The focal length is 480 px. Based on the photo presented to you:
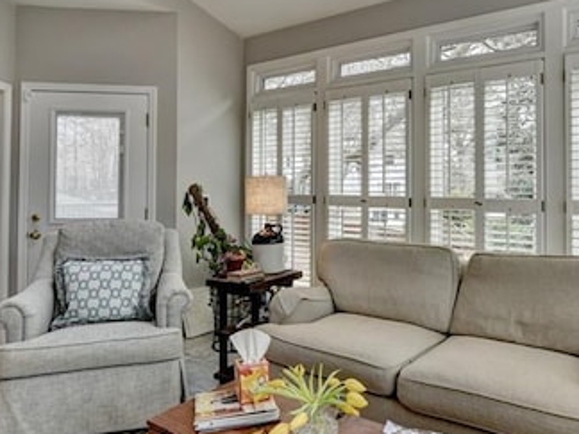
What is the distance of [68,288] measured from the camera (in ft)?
10.1

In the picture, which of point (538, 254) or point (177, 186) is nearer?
point (538, 254)

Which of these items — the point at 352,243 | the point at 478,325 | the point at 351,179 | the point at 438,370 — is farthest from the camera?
the point at 351,179

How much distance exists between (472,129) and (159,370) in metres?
2.46

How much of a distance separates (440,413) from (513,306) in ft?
2.55

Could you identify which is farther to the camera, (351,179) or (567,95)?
(351,179)

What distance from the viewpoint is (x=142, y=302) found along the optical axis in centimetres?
313

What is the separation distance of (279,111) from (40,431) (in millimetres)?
2959

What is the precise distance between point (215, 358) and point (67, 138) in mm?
2270

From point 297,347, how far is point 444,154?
171 centimetres

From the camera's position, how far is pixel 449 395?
2028mm

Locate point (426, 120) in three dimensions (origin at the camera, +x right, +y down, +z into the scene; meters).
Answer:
(1.04, -0.73, 3.43)

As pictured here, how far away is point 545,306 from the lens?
2.35m

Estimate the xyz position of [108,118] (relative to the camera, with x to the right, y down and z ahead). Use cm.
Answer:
(-152, -87, 443)

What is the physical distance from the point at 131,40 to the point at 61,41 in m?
0.56

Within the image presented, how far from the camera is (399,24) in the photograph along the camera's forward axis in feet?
11.7

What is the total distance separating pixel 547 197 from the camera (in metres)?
2.82

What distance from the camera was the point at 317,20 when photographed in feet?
13.6

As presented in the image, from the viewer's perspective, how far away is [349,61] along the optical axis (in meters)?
3.97

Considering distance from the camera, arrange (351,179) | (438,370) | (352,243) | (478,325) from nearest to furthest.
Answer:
(438,370) < (478,325) < (352,243) < (351,179)

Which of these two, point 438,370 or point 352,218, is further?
point 352,218

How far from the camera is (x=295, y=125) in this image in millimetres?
4379

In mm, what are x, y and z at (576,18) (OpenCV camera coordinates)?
(1813, -1253, 2686)
